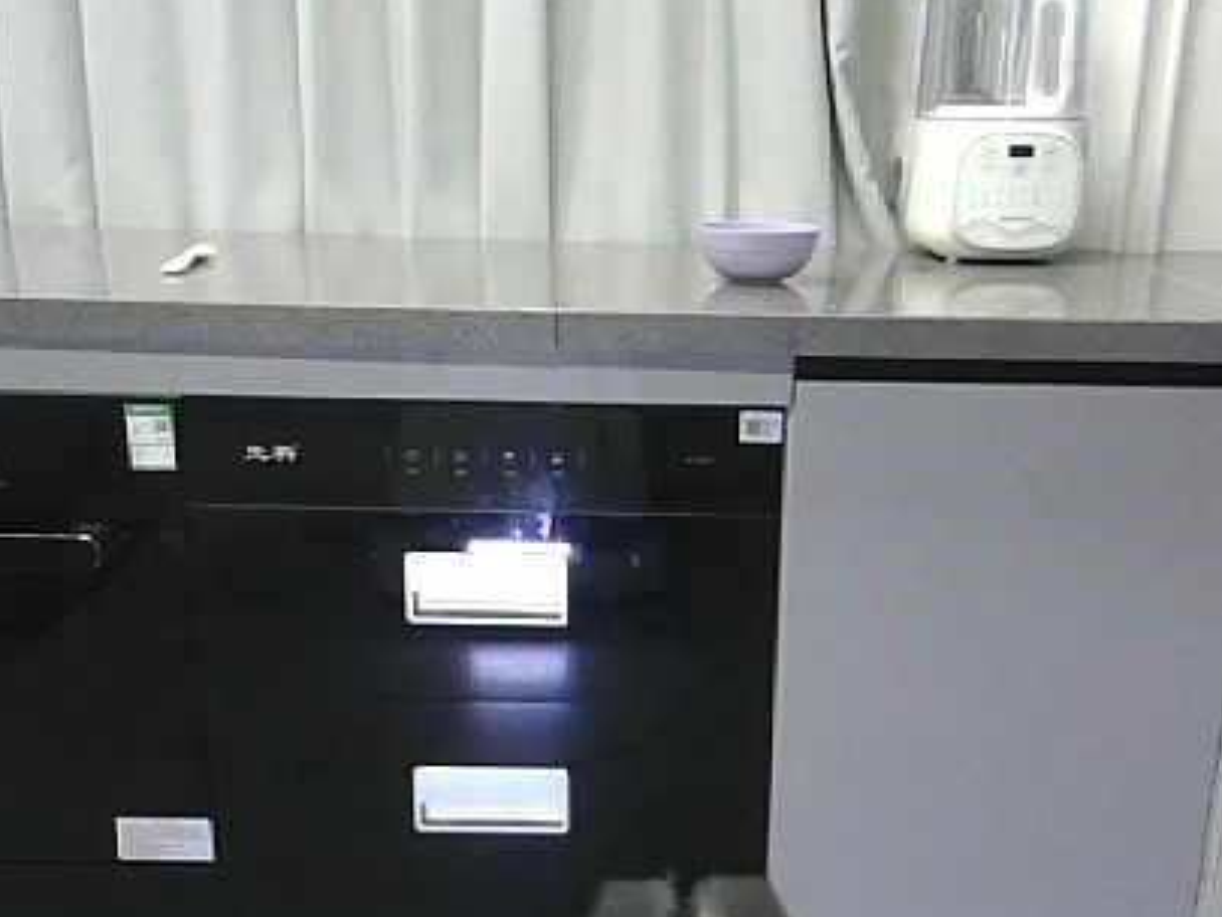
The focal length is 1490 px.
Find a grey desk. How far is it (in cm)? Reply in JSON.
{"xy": [451, 321], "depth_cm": 140.6}
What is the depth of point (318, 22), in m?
1.91
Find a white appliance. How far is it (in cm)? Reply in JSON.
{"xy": [997, 122], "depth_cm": 175.7}
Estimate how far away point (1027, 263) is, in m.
1.83
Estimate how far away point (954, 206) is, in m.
1.78
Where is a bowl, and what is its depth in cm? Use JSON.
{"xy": [758, 245], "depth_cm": 155.7}
